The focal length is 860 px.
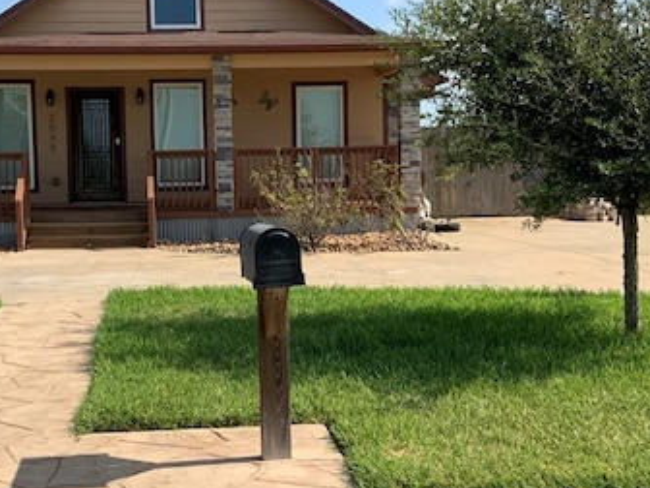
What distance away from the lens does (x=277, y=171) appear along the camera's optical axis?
48.0 ft

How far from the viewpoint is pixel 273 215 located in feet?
49.5

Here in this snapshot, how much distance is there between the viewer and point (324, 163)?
15812 millimetres

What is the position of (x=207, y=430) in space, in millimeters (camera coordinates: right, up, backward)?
(-650, -1032, -4735)

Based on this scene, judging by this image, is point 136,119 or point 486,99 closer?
point 486,99

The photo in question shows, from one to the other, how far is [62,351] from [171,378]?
1.41 m

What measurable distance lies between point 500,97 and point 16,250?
33.2ft

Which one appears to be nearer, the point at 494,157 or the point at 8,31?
the point at 494,157

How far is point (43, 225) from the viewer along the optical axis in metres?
14.6

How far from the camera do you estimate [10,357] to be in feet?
20.9

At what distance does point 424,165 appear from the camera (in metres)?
22.6

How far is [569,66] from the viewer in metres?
6.03

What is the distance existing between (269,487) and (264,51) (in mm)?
11626

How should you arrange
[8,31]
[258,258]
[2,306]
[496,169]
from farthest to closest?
1. [8,31]
2. [2,306]
3. [496,169]
4. [258,258]

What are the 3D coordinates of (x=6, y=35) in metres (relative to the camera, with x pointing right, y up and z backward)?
(-6.23, 4.08, -16.21)

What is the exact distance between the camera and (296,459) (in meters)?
4.26

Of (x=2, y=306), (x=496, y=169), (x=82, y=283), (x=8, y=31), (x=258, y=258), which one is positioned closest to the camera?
(x=258, y=258)

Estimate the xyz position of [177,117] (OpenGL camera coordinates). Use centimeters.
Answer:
(-292, 250, -1668)

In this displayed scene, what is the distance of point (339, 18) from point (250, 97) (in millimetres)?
2348

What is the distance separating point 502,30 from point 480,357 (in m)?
2.32

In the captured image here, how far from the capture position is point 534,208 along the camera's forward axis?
6.46 m

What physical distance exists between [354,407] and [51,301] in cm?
491

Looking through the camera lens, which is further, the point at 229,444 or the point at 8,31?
the point at 8,31
